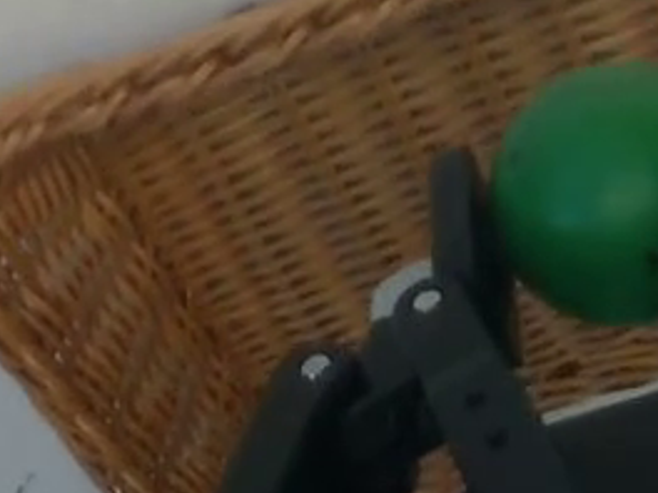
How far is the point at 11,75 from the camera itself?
1.433ft

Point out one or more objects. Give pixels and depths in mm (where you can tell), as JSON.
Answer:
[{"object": "ball", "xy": [616, 190]}, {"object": "wicker basket", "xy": [255, 245], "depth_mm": 440}]

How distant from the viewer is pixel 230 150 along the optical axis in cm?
42.4

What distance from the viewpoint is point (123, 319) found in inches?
17.22

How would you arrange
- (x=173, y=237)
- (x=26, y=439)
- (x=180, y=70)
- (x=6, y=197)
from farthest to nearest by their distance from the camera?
(x=26, y=439)
(x=173, y=237)
(x=6, y=197)
(x=180, y=70)

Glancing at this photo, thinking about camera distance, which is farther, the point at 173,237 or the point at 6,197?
the point at 173,237

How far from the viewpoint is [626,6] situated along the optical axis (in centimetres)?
38.7

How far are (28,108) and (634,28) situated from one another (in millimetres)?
152

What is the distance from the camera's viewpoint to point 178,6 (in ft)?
1.366

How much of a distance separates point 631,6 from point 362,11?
3.26 inches

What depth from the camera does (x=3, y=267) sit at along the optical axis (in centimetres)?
40.5

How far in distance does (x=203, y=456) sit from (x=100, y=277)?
66 mm

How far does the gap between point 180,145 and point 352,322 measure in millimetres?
73

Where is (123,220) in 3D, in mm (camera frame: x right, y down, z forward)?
(-58, -7, 438)

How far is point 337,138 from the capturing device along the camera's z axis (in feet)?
1.369

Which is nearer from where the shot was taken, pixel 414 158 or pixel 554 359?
pixel 414 158

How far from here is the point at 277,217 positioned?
434 millimetres

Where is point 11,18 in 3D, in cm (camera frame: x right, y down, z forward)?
(-8.6, -6.1, 42.6)
